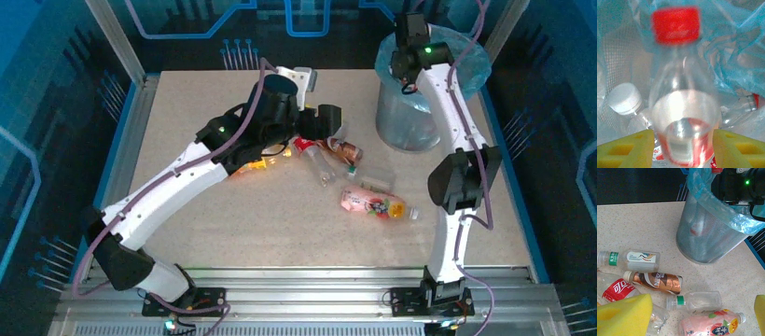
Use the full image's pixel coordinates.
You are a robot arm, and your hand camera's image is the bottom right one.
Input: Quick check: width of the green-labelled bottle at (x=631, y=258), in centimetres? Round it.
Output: Approximately 6 cm.
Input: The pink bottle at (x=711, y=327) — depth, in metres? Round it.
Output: Approximately 0.36 m.
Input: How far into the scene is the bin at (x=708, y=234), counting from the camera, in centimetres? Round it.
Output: Approximately 38 cm.
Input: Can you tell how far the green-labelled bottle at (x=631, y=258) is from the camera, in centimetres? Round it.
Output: Approximately 38 cm.
